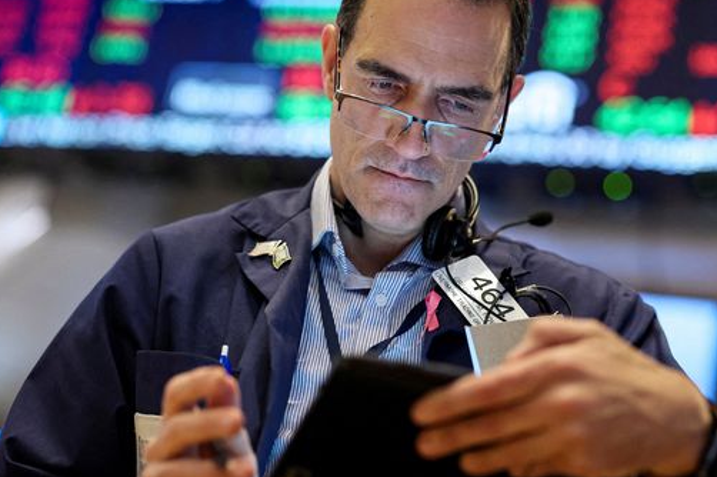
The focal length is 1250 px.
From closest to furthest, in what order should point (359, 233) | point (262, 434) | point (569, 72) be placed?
point (262, 434) → point (359, 233) → point (569, 72)

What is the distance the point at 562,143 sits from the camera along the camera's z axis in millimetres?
3954

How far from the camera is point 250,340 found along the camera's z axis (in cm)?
155

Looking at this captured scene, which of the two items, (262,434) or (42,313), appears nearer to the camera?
(262,434)

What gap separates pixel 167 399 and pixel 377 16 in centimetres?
69

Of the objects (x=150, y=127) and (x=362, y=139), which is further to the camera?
(x=150, y=127)

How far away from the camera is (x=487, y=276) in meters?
1.66

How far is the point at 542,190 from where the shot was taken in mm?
4112

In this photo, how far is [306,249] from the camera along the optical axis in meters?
1.66

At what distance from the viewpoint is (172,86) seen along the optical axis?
4384 mm

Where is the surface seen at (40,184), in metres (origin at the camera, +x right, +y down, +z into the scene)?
(-1.20, -0.20, 4.75)

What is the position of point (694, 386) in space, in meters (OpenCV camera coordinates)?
(0.35, 0.15, 1.27)

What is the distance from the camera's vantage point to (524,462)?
1150mm

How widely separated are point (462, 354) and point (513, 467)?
1.39 ft

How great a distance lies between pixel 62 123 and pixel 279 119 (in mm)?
791

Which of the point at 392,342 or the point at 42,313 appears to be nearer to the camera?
the point at 392,342

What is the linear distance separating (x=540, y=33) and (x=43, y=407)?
2900 mm

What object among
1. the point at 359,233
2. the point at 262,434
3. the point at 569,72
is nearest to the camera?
the point at 262,434

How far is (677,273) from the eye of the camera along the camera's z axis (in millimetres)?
4391

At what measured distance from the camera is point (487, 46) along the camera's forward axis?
166 cm

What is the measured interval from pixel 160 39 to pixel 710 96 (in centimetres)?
192

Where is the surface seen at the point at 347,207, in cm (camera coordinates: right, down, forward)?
(-1, -4, 176)

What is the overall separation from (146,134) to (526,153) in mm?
1325
